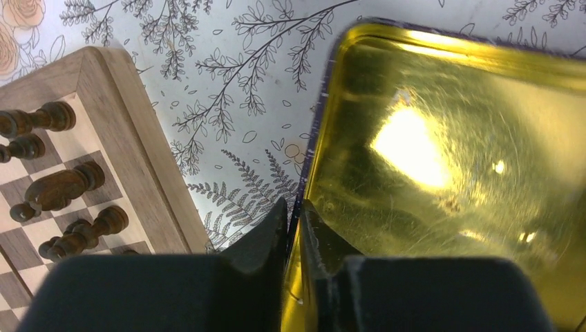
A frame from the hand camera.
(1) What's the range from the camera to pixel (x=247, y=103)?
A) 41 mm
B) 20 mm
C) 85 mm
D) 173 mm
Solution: D
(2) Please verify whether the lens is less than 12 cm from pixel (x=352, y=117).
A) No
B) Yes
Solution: A
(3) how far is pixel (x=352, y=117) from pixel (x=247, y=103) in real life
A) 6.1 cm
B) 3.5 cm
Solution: A
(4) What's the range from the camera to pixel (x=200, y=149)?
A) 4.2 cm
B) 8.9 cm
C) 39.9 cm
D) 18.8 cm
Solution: D
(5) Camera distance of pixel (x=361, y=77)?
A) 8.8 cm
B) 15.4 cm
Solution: B
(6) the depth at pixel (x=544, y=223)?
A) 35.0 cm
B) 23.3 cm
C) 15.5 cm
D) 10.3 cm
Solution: C
